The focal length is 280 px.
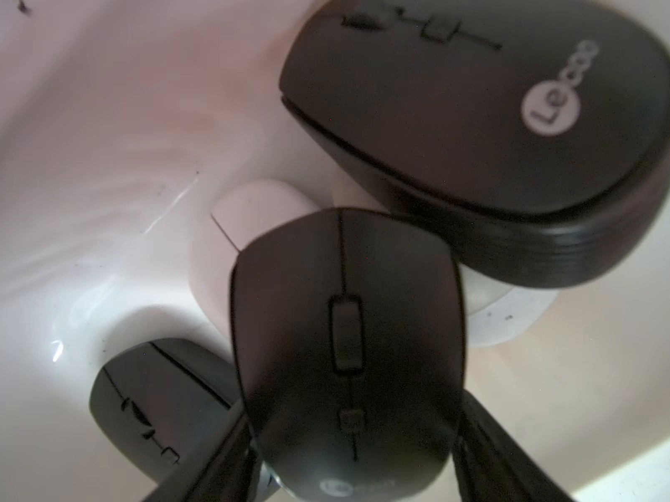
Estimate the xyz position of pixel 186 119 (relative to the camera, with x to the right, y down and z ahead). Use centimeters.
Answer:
(-5.3, -4.4, 10.4)

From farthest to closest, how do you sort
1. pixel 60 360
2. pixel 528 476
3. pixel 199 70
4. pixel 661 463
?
pixel 661 463, pixel 60 360, pixel 199 70, pixel 528 476

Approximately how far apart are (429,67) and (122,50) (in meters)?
0.10

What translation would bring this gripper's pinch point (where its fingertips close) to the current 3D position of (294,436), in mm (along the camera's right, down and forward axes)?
(-17, -5, -23)

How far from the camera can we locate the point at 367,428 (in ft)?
0.23

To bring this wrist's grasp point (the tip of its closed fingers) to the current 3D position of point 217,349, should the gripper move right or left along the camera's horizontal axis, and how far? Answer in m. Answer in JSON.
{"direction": "left", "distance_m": 0.063}

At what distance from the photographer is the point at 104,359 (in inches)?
5.54

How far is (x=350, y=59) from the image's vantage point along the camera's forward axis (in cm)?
6.7

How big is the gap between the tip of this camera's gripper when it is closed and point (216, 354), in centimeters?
7.7

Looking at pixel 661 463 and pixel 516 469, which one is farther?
pixel 661 463

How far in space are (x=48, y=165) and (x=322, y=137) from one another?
0.356 ft

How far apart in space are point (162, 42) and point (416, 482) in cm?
14.7

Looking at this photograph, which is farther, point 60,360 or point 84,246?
point 60,360

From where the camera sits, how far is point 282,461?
2.97 inches

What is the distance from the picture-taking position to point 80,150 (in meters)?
0.11

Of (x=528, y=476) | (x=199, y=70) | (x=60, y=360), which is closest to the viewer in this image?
(x=528, y=476)

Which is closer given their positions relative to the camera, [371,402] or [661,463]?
[371,402]

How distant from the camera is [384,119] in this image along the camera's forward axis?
61mm

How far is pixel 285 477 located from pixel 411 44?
10.6 centimetres

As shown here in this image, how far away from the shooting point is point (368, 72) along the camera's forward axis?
2.53 inches

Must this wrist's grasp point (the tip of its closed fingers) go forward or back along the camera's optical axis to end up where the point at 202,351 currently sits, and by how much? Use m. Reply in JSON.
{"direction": "forward", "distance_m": 0.033}

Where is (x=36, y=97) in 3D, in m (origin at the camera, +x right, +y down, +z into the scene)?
(-0.100, -0.049, 0.102)

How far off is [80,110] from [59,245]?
5.2 centimetres

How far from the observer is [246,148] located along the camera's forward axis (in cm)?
10.8

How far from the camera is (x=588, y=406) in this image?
92mm

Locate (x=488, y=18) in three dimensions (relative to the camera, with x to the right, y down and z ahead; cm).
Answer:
(3.3, -4.6, 5.6)

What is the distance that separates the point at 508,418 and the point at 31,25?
8.24 inches
